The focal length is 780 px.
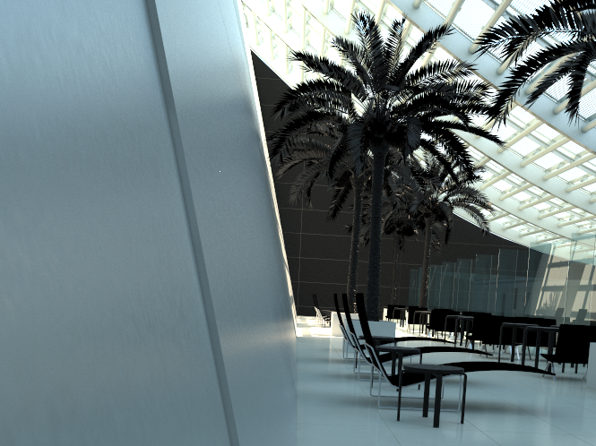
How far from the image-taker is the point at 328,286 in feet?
134

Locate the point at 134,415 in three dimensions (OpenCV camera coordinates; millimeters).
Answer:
(-201, 233, 947)

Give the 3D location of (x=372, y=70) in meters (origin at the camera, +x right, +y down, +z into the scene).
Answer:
(1.42, -2.79, 15.55)

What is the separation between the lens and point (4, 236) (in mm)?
652

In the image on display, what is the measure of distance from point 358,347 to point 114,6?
31.4 ft

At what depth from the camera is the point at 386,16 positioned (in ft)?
85.2

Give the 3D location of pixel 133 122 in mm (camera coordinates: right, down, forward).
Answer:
(-274, -162, 1411)

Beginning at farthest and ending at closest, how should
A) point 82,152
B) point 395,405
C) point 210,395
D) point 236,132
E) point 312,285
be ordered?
point 312,285 > point 395,405 > point 236,132 > point 210,395 > point 82,152

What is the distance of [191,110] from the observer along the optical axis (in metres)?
2.31

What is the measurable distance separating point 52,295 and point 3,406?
0.19 metres

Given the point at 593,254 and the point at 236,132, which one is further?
the point at 593,254

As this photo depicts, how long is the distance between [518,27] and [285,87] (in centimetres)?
3135

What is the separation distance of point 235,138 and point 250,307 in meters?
1.80

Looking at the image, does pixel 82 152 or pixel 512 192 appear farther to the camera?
pixel 512 192

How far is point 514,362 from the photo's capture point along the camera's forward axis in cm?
1507

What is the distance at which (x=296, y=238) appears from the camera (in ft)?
135

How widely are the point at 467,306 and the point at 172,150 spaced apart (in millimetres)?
25959

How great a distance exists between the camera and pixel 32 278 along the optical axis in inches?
27.4

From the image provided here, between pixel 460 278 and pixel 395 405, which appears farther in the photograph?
pixel 460 278

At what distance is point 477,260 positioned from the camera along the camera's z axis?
79.4ft

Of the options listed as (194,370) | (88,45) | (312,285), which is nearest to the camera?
(88,45)

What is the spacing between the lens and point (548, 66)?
2125 cm

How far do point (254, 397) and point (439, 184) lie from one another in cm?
2079
